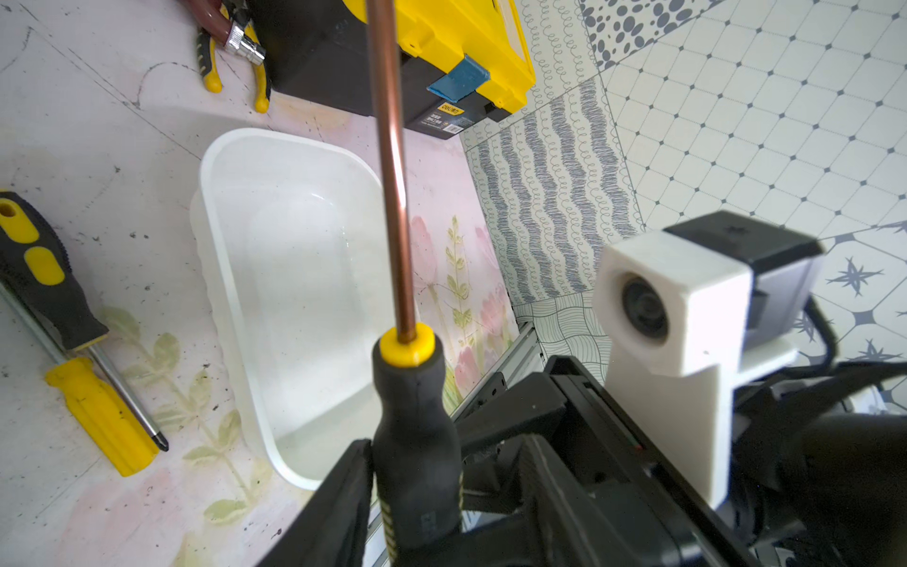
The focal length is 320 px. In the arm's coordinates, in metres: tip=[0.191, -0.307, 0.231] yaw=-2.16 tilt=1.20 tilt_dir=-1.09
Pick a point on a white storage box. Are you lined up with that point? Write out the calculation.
White storage box: at (294, 274)
Spot straight below the gripper: (447, 455)
Error right in the image ≈ 0.031 m (measured parallel to the ground, though from here the point appears left of the landing spot)
Error up in the image ≈ 0.140 m
Image right, in the arm's axes = (cos(yaw), sin(yaw)) = (cos(-2.16), sin(-2.16)) = (-0.556, -0.831)
Image up, in the arm's axes = (-sin(yaw), cos(yaw)) = (0.831, -0.556)
Move = error right × image right + error up × image up = 0.031 × (-0.556, -0.831) + 0.140 × (0.831, -0.556) = (0.099, -0.104) m
Target = tip + move = (0.191, -0.307) + (0.099, -0.104) = (0.290, -0.411) m
Distance to move = √(0.099² + (-0.104)²) = 0.144 m
Lined up (within 0.02 m)? 0.144 ≥ 0.02, so no
